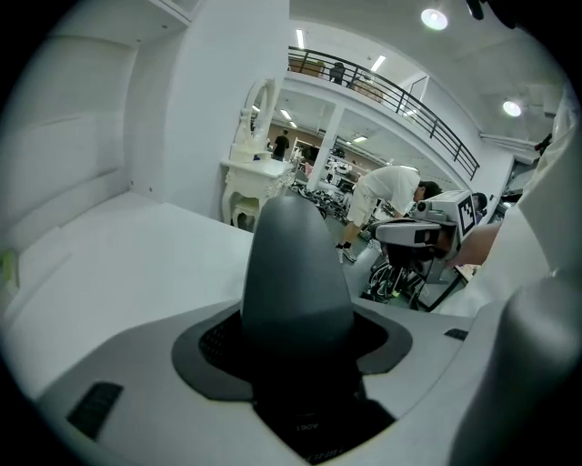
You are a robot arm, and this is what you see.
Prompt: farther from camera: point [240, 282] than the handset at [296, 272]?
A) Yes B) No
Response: A

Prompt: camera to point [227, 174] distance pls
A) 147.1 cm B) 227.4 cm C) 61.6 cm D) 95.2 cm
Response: D

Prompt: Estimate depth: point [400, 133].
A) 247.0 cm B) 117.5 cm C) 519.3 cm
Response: A

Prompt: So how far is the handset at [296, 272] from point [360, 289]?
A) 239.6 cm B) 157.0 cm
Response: B

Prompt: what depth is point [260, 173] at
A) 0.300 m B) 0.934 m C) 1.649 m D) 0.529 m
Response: B

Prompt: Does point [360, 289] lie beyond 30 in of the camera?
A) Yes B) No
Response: A

